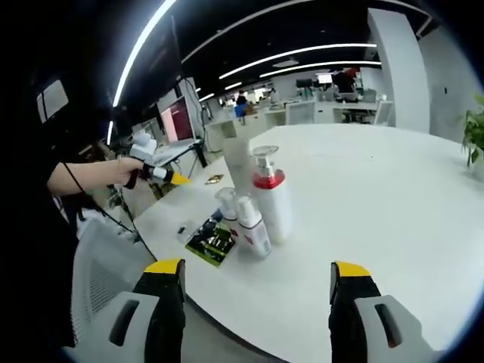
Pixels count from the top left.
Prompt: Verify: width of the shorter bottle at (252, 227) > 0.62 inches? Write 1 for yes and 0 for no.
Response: 1

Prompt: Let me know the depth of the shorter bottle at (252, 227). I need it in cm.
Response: 21.3 centimeters.

